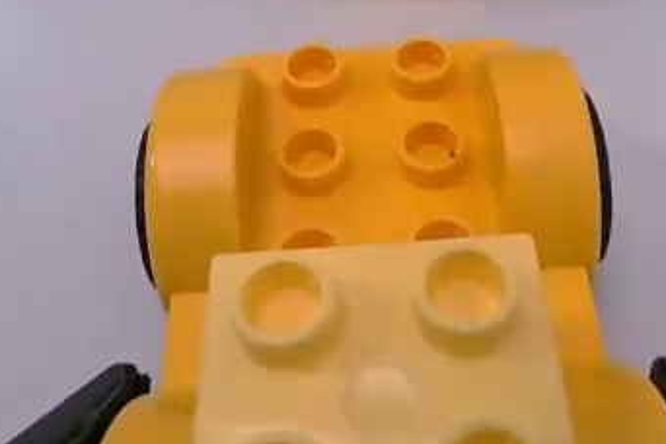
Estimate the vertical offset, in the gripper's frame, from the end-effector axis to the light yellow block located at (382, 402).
0.9 in up.
